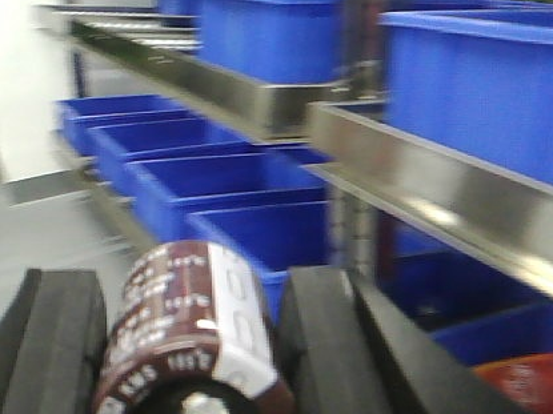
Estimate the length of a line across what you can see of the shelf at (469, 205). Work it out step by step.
Actual size ≈ 10.6 cm
Opposite edges: (450, 244), (490, 164)
Apparent size = √((490 - 450)² + (244 - 164)²) = 89 px
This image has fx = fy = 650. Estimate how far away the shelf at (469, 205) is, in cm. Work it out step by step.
Depth = focal length · actual size / apparent size = 650 · 10.6 / 89 = 77.4 cm
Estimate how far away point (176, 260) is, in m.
0.119
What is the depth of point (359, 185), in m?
0.943
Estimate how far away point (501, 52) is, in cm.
73.0
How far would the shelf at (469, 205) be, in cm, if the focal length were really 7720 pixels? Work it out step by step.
Depth = focal length · actual size / apparent size = 7720 · 10.6 / 89 = 919.5 cm
